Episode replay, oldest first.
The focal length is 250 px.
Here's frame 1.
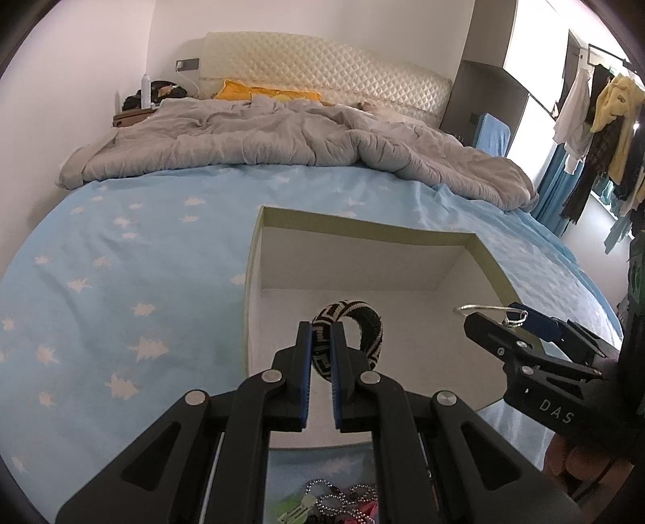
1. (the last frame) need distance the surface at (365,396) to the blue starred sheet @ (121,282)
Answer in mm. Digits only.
306
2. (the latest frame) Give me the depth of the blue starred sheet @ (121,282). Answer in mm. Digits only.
232
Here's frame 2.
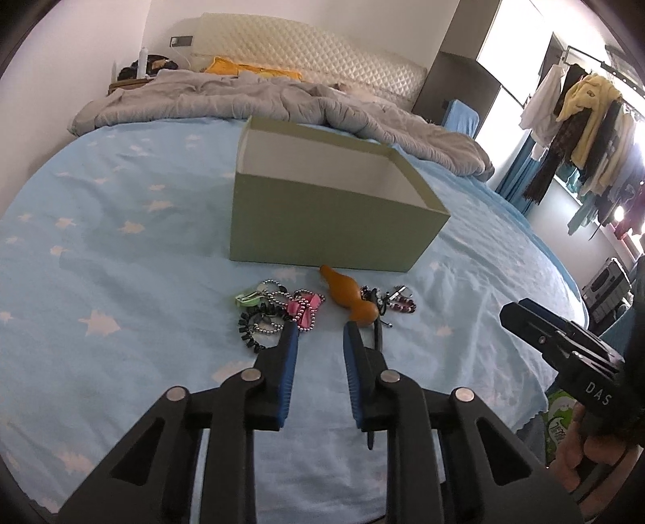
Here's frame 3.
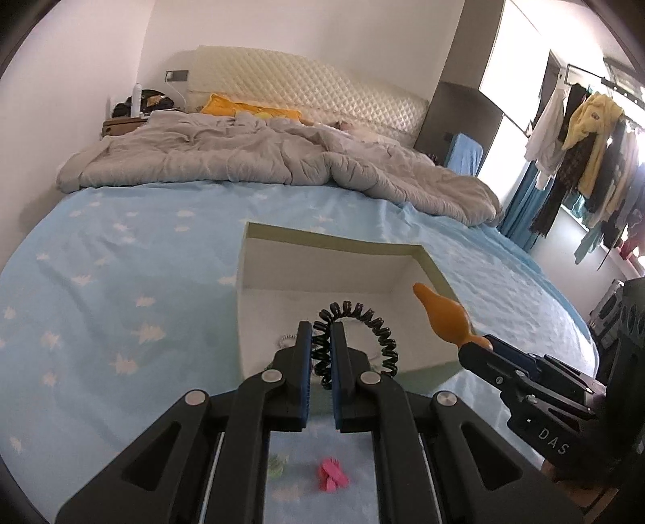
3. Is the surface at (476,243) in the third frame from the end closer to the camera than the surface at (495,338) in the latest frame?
no
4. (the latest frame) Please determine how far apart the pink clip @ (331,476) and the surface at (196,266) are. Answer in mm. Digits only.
318
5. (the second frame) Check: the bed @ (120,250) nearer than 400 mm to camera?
yes
